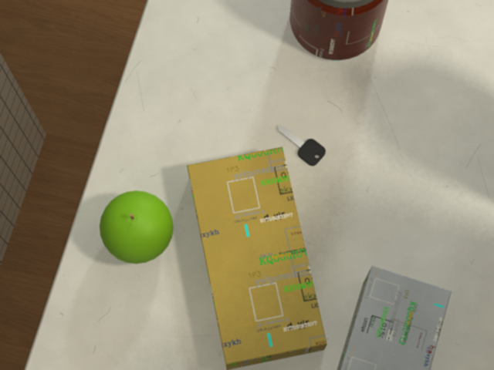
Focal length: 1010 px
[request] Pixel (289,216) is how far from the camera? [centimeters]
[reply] 87.0 cm.
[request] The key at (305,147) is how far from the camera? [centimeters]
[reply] 92.3 cm.
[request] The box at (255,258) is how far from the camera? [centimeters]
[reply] 85.9 cm.
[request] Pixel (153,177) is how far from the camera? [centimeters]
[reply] 91.9 cm.
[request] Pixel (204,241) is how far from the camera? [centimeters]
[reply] 86.4 cm.
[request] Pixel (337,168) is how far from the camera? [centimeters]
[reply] 92.1 cm.
